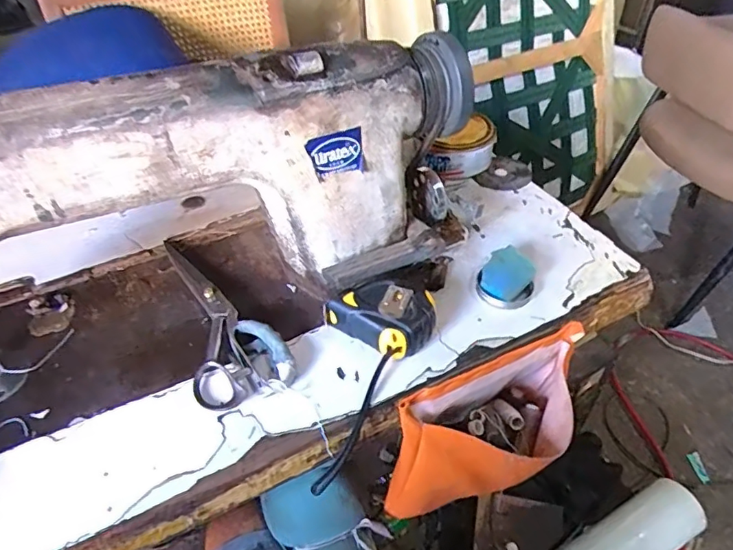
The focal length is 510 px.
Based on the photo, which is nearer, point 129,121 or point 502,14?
point 129,121

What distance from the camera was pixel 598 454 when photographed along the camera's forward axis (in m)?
1.174

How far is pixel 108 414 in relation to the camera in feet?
1.368

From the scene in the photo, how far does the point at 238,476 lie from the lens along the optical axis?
0.385 m

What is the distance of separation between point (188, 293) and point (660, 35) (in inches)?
52.15

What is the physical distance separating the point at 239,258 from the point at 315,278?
0.117m

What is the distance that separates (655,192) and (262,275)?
186.7cm

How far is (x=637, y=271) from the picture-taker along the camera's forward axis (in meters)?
0.545

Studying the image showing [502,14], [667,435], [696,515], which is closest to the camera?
[696,515]

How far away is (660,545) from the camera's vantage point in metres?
0.970

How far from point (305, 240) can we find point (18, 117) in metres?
0.226

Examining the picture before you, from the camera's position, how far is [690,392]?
1.315 m

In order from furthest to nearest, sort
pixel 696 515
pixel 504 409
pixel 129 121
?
pixel 696 515, pixel 504 409, pixel 129 121

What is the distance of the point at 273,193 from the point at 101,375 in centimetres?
21.9

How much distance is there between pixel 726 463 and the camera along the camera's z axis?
118.0 cm

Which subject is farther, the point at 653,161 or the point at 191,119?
the point at 653,161

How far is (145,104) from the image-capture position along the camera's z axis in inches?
13.47

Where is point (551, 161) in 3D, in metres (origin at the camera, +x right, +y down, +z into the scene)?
(0.616, -0.376, 1.713)

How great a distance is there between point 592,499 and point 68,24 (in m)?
1.403

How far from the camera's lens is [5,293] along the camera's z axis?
51.4cm

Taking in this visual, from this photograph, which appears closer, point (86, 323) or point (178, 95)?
point (178, 95)

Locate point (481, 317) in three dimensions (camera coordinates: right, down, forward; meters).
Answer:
(0.110, 0.040, 0.491)

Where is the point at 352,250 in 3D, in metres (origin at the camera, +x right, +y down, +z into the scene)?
(-0.014, -0.023, 0.490)
